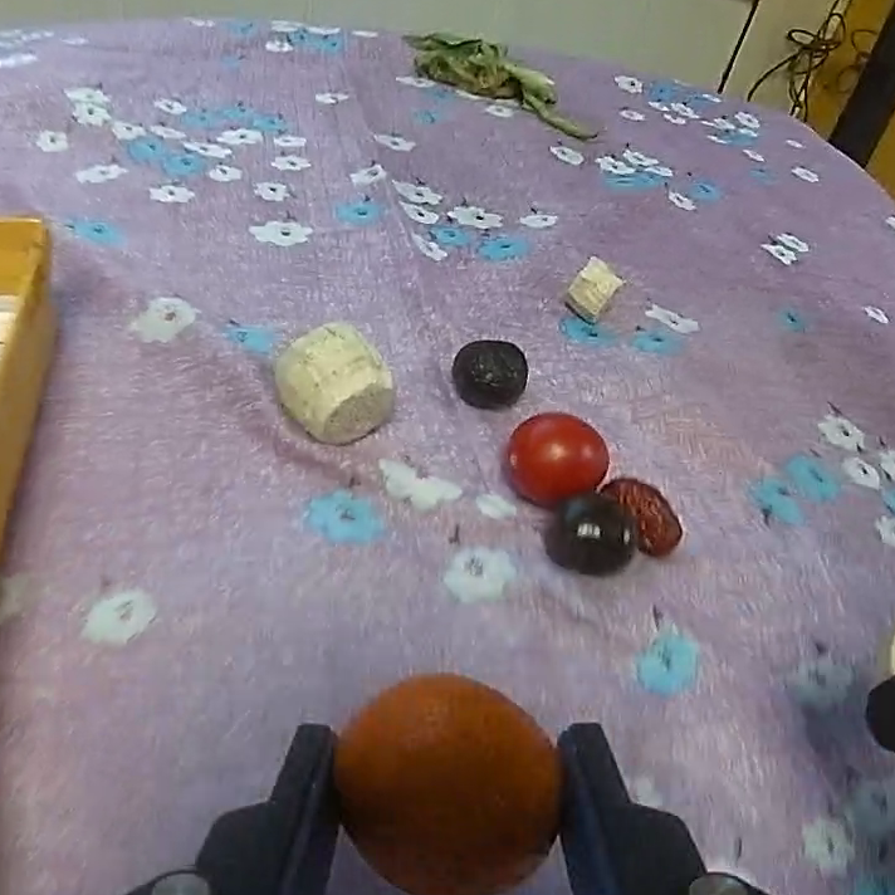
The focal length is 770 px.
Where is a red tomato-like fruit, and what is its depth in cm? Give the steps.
Position in the image: (557, 459)
Endpoints: (508, 476), (600, 437)
Apparent size = sqrt((600 - 508)**2 + (476 - 437)**2) = 100 px
True size ~ 3.1 cm
Depth = focal length * true size / apparent size = 770 * 3.1 / 100 = 23.9 cm
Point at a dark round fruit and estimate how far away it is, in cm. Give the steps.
Position in the image: (592, 533)
Endpoints: (552, 520), (634, 547)
Apparent size = sqrt((634 - 552)**2 + (547 - 520)**2) = 86 px
True size ~ 2.6 cm
Depth = focal length * true size / apparent size = 770 * 2.6 / 86 = 23.3 cm
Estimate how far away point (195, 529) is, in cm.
21.4
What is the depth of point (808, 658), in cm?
23.2
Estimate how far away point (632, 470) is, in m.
0.27
